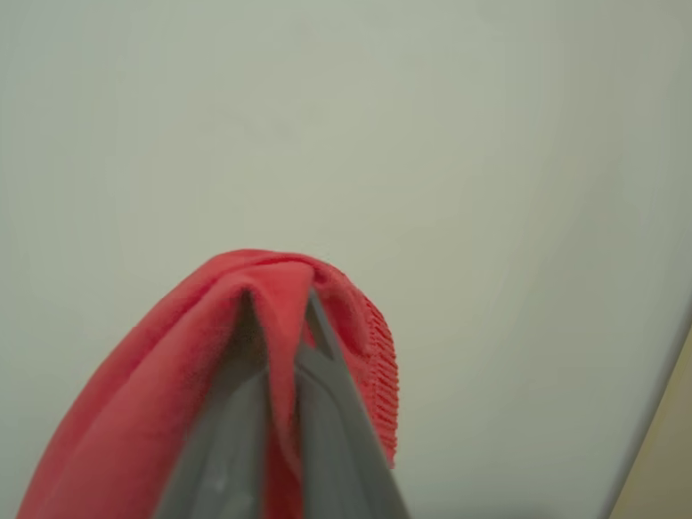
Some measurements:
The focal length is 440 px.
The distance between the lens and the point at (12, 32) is 38 centimetres.
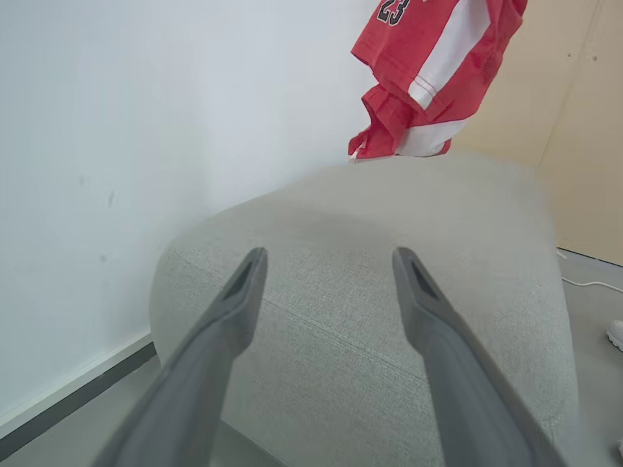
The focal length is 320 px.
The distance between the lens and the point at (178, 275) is 41 centimetres.
